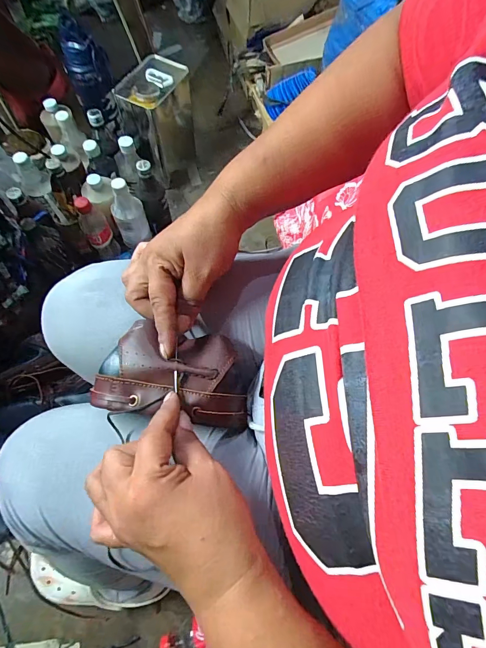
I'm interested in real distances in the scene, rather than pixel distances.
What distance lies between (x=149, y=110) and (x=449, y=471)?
0.853m

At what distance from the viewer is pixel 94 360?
0.348m

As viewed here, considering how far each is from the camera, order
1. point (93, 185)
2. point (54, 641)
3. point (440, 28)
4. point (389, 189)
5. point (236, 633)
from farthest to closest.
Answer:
point (93, 185) → point (54, 641) → point (440, 28) → point (236, 633) → point (389, 189)

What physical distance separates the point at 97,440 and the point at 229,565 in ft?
0.505

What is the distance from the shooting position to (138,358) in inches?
11.10

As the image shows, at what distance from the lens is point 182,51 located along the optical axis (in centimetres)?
115.2

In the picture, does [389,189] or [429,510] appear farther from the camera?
[389,189]

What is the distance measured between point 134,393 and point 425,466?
217 mm

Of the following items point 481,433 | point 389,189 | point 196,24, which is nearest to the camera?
point 481,433

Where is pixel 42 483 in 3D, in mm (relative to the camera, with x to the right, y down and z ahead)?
(-159, 126, 275)

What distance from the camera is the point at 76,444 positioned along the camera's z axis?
287 millimetres

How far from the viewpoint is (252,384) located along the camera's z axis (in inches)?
13.23

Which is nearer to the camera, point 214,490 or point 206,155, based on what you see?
point 214,490

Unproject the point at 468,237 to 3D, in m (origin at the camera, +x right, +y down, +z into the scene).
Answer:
(0.082, -0.031, 0.126)

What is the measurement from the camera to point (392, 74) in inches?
9.75

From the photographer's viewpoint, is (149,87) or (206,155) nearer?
(149,87)

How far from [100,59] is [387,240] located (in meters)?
0.872

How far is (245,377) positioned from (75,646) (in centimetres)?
60.5

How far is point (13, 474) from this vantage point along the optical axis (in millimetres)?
282

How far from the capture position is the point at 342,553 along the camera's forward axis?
0.174m

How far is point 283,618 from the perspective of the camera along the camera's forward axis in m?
0.184

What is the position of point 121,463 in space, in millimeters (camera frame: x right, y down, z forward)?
(-79, 91, 227)

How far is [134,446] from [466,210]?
0.756ft
